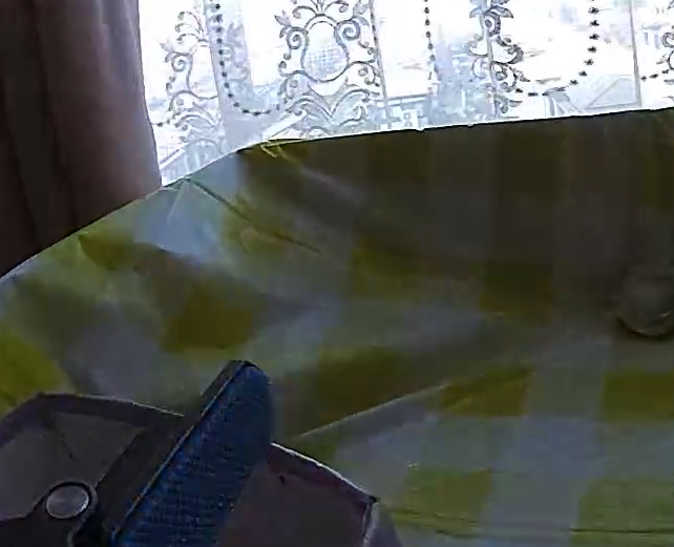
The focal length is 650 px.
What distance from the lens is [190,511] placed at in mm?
91

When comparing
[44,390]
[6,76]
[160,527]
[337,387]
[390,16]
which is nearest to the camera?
[160,527]

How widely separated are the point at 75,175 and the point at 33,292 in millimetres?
174

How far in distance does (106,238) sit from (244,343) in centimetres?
12.7

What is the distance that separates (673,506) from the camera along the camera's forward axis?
31.6cm

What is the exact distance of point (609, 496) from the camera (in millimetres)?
341

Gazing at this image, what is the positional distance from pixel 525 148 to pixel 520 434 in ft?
0.755

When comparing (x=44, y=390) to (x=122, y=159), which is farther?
(x=122, y=159)

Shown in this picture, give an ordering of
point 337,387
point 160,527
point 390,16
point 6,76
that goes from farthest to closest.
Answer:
1. point 390,16
2. point 6,76
3. point 337,387
4. point 160,527

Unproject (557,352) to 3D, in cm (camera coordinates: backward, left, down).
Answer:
(-48.2, -16.9, 6.4)

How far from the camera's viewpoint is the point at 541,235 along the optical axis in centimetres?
51.5

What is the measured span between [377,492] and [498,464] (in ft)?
0.261

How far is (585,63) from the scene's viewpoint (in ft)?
1.668

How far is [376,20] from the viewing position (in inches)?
22.82

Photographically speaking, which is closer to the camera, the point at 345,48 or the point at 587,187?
the point at 587,187

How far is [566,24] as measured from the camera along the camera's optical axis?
0.500m

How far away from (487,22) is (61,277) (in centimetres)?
40.8

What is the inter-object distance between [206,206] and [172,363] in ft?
0.442

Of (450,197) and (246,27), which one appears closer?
(450,197)

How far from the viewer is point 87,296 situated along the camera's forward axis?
0.416 meters

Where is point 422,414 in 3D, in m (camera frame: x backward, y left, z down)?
(-0.458, -0.058, 0.101)

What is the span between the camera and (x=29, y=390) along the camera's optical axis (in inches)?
14.88

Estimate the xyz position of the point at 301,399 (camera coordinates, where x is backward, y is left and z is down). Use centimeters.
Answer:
(-46.0, 2.8, 8.9)
